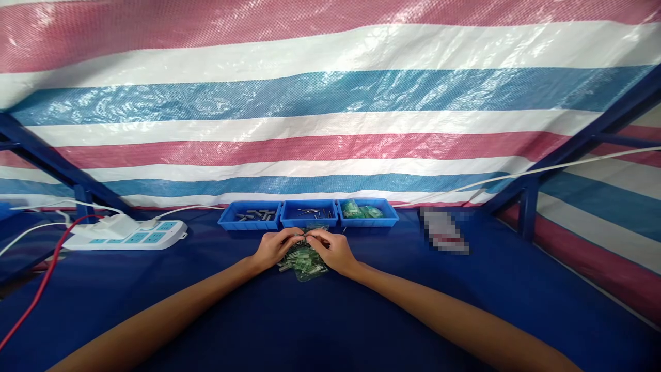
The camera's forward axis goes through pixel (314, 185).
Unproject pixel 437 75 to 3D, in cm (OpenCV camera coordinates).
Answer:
(20.4, -24.1, 26.7)

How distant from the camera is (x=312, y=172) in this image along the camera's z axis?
15.82 inches

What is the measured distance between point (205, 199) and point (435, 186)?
2.177 ft

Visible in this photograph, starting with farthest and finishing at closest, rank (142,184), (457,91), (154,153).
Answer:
(142,184), (154,153), (457,91)

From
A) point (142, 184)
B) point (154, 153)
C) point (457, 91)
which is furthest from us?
point (142, 184)

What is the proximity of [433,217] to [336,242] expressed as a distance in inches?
13.60

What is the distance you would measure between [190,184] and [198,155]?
0.125 m

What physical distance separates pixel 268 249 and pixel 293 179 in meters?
0.217

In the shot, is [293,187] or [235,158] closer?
[235,158]

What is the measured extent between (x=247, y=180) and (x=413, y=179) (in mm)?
438

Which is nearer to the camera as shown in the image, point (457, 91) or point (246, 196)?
point (457, 91)

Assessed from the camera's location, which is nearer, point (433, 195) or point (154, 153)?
point (154, 153)

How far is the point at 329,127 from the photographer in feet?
1.067

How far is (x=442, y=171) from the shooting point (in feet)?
1.301

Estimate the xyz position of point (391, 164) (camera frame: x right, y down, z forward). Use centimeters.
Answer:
(18.5, -6.8, 39.2)

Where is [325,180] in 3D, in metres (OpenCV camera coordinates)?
(0.029, -0.017, 0.426)

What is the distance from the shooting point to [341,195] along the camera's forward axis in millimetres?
461

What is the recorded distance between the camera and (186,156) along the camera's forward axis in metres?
0.379

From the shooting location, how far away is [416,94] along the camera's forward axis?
28.7cm

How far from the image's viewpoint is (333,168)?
0.396m

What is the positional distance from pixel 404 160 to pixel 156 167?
0.596 meters

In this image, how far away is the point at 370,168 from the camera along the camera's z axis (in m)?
0.399

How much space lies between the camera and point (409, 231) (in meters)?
0.548
